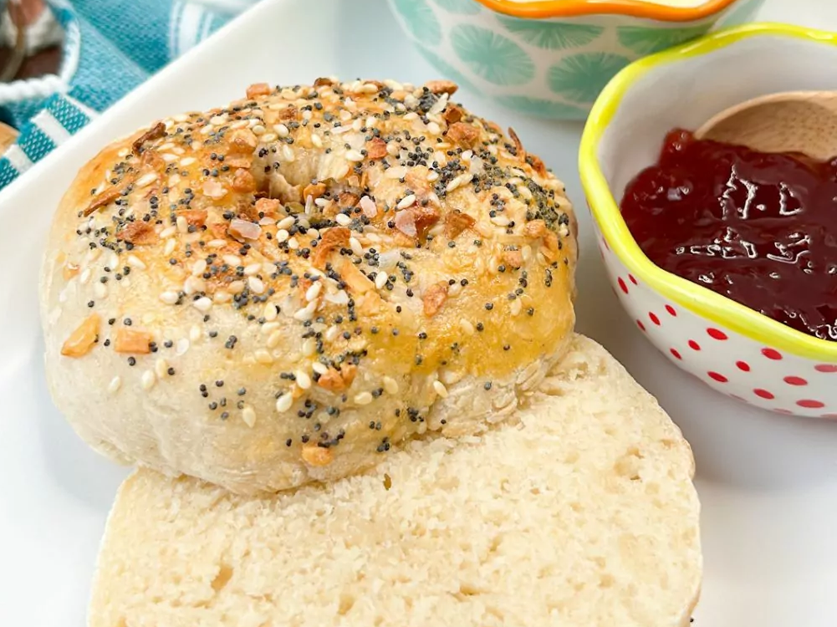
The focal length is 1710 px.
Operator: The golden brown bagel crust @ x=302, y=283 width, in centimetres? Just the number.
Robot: 9.6
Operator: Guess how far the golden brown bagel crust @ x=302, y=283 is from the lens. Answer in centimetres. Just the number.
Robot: 30.3
